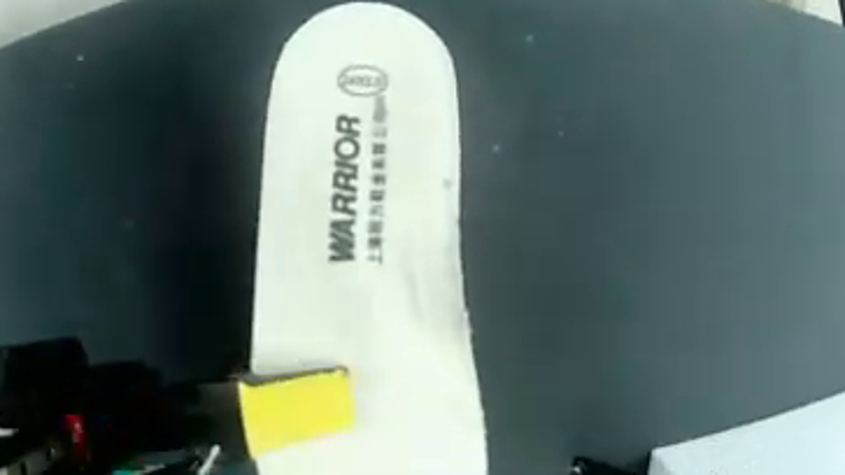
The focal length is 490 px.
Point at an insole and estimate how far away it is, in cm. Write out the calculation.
Pixel: (385, 355)
Edge pixels: (251, 327), (467, 309)
Apparent size = √((467 − 251)² + (327 − 309)²) = 217 px
True size ≈ 7.4 cm
Distance from the camera = focal length × true size ÷ apparent size = 490 × 7.4 ÷ 217 = 16.7 cm
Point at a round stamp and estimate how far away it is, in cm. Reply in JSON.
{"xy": [366, 80], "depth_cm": 15.9}
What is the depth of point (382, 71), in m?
0.159
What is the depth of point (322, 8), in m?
0.269
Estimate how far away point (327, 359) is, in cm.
16.6
